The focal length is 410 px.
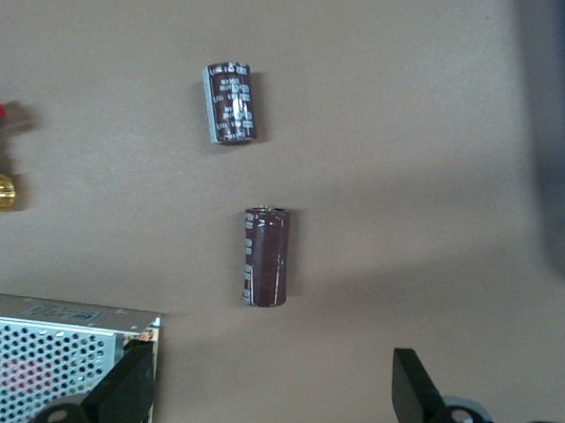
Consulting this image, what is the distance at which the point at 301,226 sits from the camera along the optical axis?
0.927ft

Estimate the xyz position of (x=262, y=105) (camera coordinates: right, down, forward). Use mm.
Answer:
(-14, -71, 276)

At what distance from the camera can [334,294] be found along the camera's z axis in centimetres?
28.6

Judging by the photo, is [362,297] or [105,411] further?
[362,297]

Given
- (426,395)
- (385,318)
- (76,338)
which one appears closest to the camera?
(426,395)

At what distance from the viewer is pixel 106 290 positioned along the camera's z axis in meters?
0.292

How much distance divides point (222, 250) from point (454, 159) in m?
0.172

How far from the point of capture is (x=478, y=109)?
271 mm

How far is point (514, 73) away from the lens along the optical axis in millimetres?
268

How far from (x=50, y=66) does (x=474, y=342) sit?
351 mm

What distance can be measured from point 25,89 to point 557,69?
1.177 ft

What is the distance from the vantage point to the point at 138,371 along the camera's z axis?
0.138 meters

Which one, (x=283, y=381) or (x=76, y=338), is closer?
(x=76, y=338)

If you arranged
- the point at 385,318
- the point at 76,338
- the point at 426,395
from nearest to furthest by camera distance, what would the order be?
the point at 426,395
the point at 76,338
the point at 385,318

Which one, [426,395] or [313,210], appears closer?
[426,395]

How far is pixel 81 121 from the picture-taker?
0.281 meters

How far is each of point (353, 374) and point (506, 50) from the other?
24.8 centimetres

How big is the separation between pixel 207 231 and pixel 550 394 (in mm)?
277

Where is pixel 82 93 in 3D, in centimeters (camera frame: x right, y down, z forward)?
(-13.5, -7.9, 27.9)

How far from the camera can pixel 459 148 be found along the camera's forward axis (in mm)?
274

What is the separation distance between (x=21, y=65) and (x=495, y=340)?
38.0cm

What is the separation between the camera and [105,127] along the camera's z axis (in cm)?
28.1

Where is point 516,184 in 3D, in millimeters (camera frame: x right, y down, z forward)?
(162, -19, 274)
